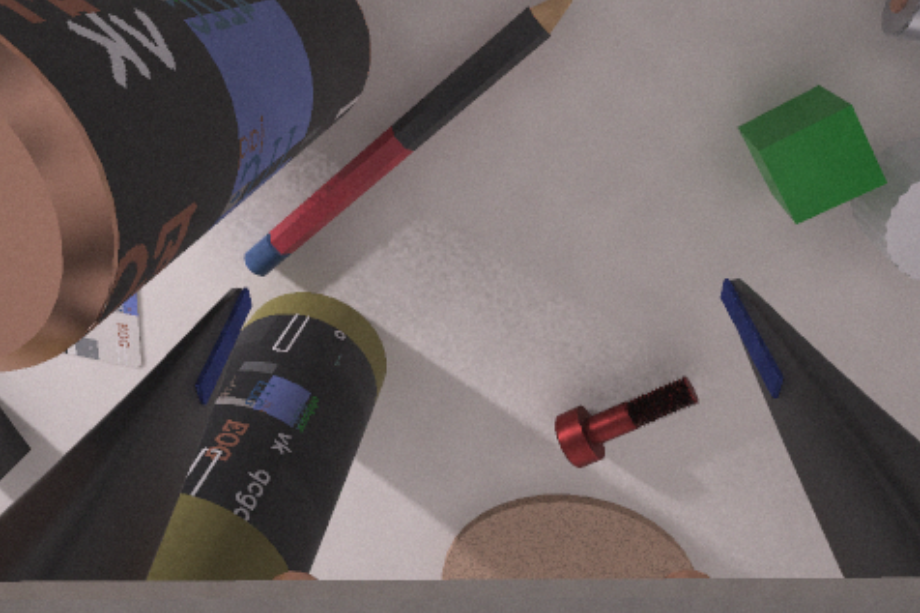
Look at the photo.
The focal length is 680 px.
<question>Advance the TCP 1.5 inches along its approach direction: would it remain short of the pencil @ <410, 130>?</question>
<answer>yep</answer>
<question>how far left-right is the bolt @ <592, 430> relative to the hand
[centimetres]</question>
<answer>right: 3.9 centimetres</answer>
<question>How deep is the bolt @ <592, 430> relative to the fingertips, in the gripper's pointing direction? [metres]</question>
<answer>about 0.055 metres</answer>
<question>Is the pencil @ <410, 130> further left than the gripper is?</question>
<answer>yep</answer>
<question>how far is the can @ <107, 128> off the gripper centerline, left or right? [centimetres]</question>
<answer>left: 4.8 centimetres</answer>
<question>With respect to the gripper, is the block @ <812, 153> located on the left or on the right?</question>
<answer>right</answer>
